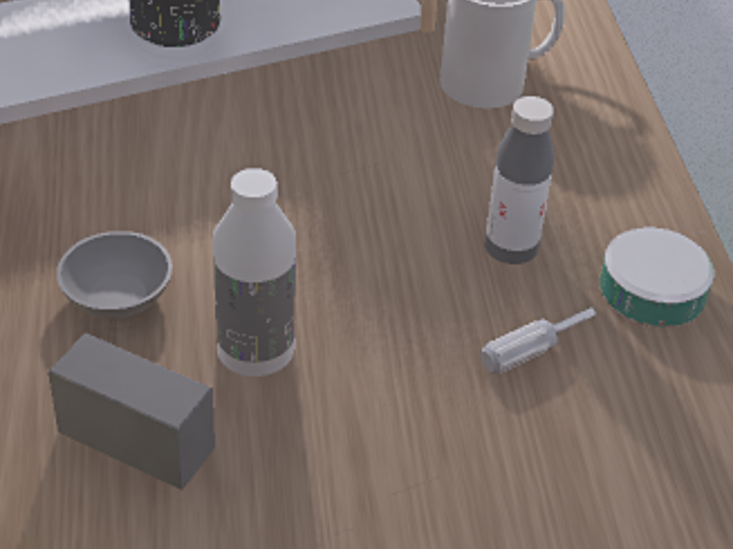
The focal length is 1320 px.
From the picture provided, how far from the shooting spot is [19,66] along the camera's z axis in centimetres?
120.9

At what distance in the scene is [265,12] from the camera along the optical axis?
1294 mm

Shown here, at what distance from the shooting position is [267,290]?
91.3 centimetres

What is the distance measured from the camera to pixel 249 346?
949 mm

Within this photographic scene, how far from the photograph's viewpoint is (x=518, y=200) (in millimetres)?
1024

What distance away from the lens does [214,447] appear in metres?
0.918

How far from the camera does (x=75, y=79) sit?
1198 millimetres

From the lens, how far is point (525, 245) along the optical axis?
1058 millimetres
